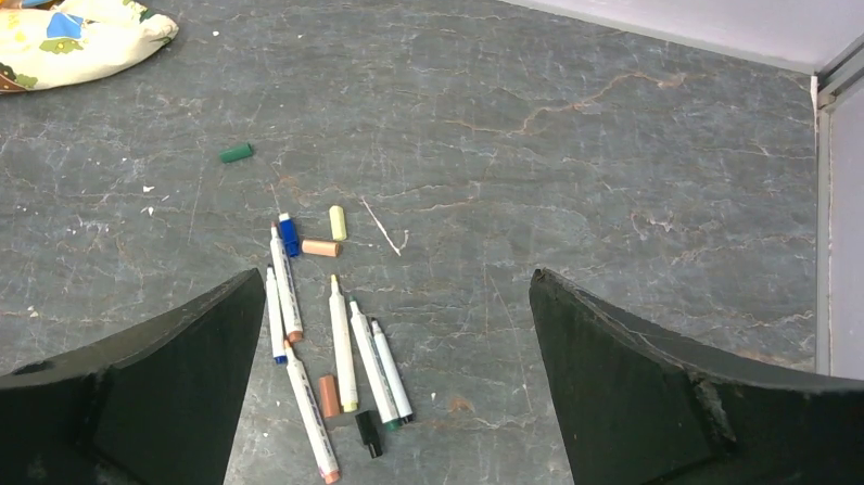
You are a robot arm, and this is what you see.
fingertips → the brown cap seen at (328, 381):
24.9 centimetres
fingertip plane to the pen seen at (280, 262):
15.2 centimetres
required lateral move for the pen seen at (280, 262):
left
